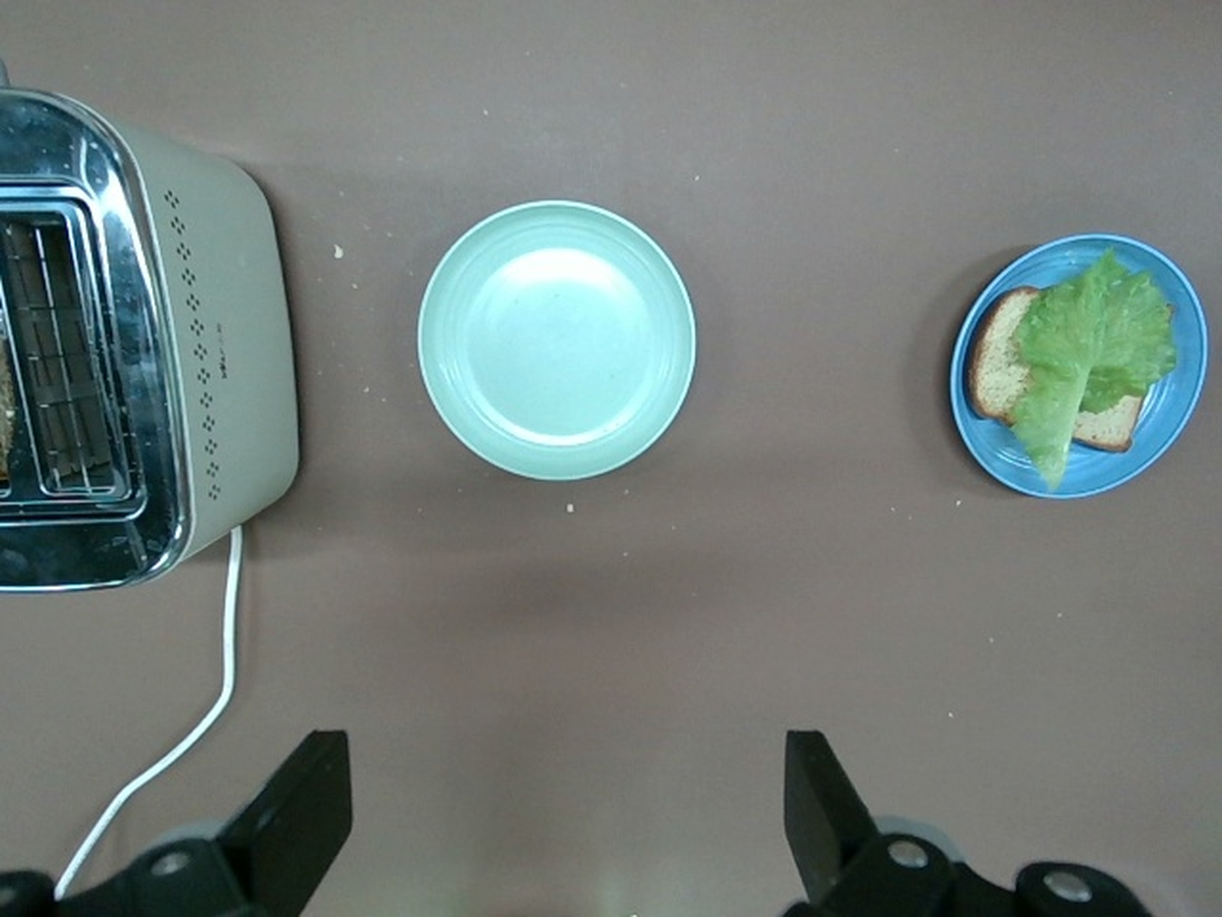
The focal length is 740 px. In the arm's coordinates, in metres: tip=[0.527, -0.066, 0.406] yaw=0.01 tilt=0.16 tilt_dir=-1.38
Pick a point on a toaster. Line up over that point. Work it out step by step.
Toaster: at (149, 396)
Going straight down, the gripper lands at: (586, 417)
Offset right in the image ≈ -0.217 m
Offset up in the image ≈ 0.049 m
Image right, in the arm's axes = (cos(yaw), sin(yaw)) = (cos(0.01), sin(0.01)) = (1.000, 0.010)
Image up, in the arm's axes = (-sin(yaw), cos(yaw)) = (-0.010, 1.000)
Move = offset right × image right + offset up × image up = -0.217 × (1.000, 0.010) + 0.049 × (-0.010, 1.000) = (-0.217, 0.047) m
Target = tip + move = (0.527, -0.066) + (-0.217, 0.047) = (0.310, -0.019) m
Distance to move = √((-0.217)² + 0.047²) = 0.222 m
Lined up before the move (within 0.02 m)? 0.222 ≥ 0.02, so no
